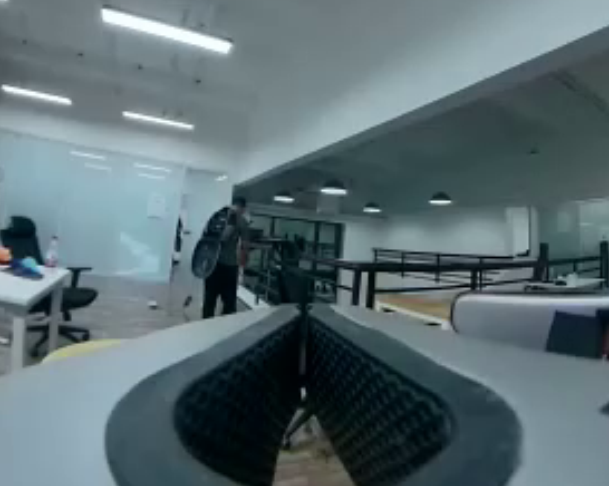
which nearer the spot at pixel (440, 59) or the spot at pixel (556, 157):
the spot at pixel (440, 59)
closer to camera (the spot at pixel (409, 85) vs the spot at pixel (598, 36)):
the spot at pixel (598, 36)
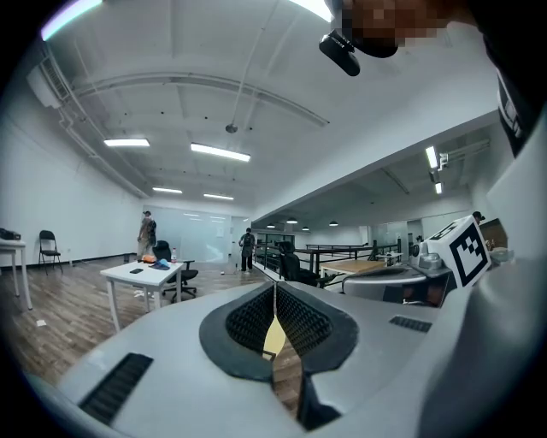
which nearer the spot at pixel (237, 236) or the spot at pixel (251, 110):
the spot at pixel (251, 110)
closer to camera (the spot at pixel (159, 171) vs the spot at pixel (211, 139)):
the spot at pixel (211, 139)
